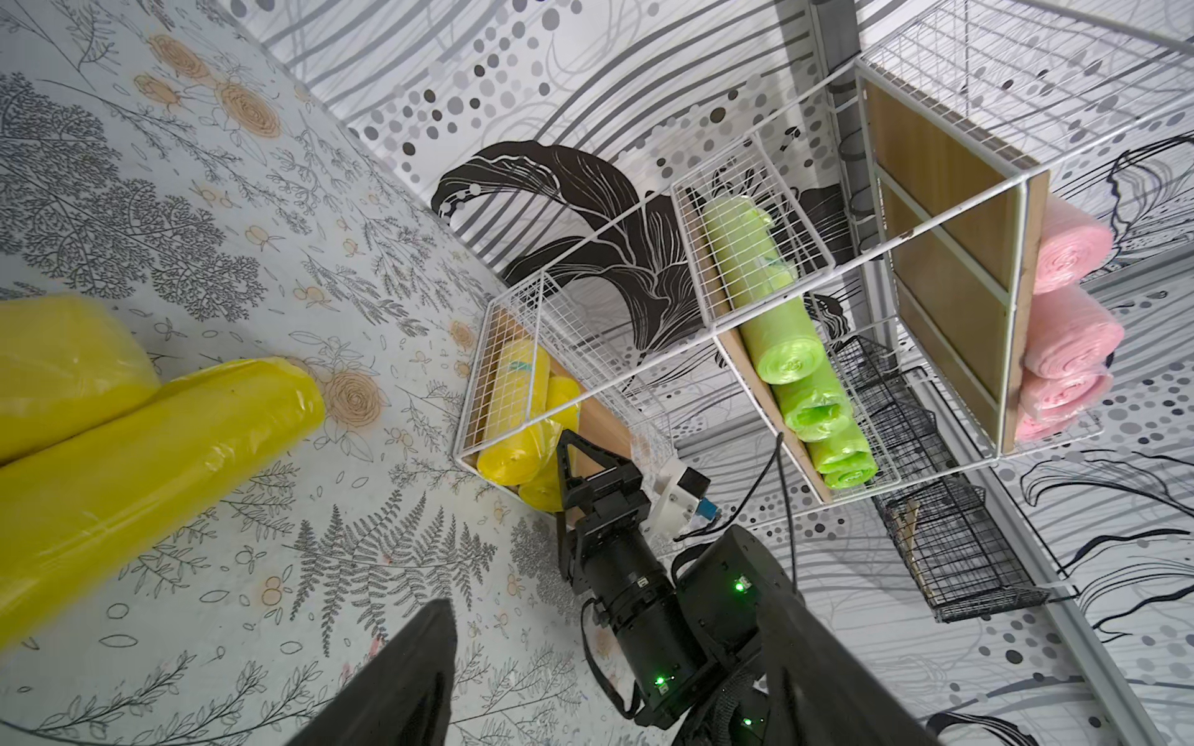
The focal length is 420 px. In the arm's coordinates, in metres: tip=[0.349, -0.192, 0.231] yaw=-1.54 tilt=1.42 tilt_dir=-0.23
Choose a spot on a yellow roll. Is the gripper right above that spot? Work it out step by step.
Yellow roll: pixel (138, 470)
Spot straight below the gripper: (157, 719)
Gap right in the image ≈ -0.065 m
Gap up in the image ≈ 0.063 m
Image right, in the arm's axes = (cos(yaw), sin(yaw)) = (cos(-1.54), sin(-1.54)) = (0.031, -1.000)
Image up, in the arm's axes = (-sin(yaw), cos(yaw)) = (1.000, 0.031)
Move = gap right × image right + gap up × image up = -0.065 × (0.031, -1.000) + 0.063 × (1.000, 0.031) = (0.061, 0.067) m
Goal = tip + move = (0.349, -0.192) + (0.061, 0.067) = (0.410, -0.125) m
Distance to move = √(0.061² + 0.067²) = 0.091 m
Lined up (within 0.02 m)? 0.091 ≥ 0.02, so no
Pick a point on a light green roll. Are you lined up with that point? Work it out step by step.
Light green roll: pixel (814, 402)
Spot straight below the gripper: (157, 719)
Gap right in the image ≈ 0.198 m
Gap up in the image ≈ 0.182 m
Image right, in the arm's axes = (cos(yaw), sin(yaw)) = (cos(-1.54), sin(-1.54)) = (0.031, -1.000)
Image up, in the arm's axes = (-sin(yaw), cos(yaw)) = (1.000, 0.031)
Move = gap right × image right + gap up × image up = 0.198 × (0.031, -1.000) + 0.182 × (1.000, 0.031) = (0.188, -0.192) m
Goal = tip + move = (0.349, -0.192) + (0.188, -0.192) = (0.537, -0.384) m
Distance to move = √(0.188² + (-0.192)²) = 0.269 m
Lined up (within 0.02 m)? 0.269 ≥ 0.02, so no
